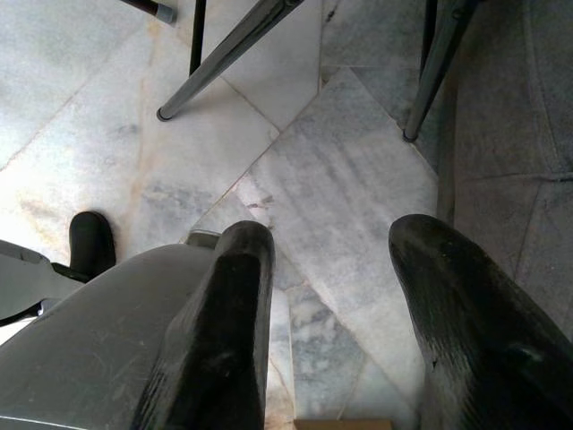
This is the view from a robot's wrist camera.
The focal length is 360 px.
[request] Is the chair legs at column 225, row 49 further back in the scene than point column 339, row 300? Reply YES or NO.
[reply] NO
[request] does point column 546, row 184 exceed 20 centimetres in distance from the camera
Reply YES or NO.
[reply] YES
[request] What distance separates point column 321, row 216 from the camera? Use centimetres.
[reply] It's roughly 65.7 centimetres from the lens.
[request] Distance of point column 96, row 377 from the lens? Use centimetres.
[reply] Somewhere near 10.4 centimetres.
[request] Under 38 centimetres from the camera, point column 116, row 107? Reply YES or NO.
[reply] NO
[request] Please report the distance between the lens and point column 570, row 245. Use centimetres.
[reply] Its depth is about 26.8 centimetres.
